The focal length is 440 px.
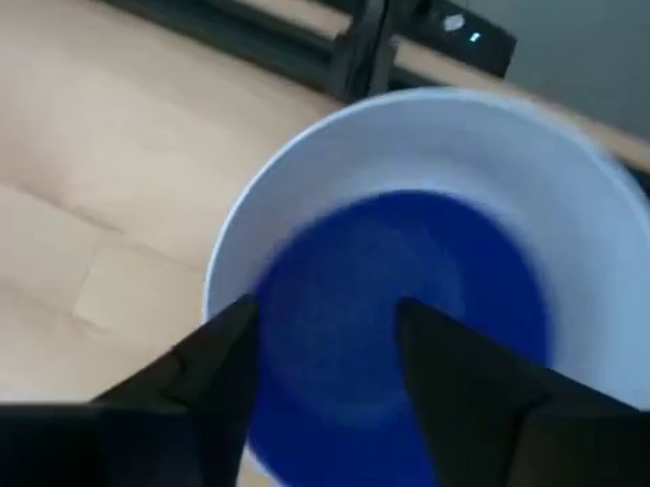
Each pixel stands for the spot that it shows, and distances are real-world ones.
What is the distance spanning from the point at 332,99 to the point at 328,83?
0.015m

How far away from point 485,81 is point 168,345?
0.656ft

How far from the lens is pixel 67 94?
21.0cm

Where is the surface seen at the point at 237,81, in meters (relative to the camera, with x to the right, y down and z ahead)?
(-0.043, -0.079, 0.213)

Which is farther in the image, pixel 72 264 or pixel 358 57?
pixel 72 264

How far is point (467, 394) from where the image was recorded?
0.242 ft

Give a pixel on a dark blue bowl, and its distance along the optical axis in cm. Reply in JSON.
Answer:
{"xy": [442, 250], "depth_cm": 19.6}

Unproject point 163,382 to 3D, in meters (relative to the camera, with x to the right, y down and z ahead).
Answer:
(-0.023, 0.020, 0.062)

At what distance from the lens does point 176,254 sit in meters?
0.217

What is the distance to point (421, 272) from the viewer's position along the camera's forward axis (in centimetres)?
20.0

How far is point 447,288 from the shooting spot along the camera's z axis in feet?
0.651

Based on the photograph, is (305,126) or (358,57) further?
(305,126)

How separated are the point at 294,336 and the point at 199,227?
7.2 centimetres

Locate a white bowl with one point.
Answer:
(306, 142)

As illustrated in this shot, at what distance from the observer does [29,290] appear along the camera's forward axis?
0.706 feet

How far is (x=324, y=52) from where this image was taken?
0.198m

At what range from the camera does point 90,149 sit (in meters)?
0.212

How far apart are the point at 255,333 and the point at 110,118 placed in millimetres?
172
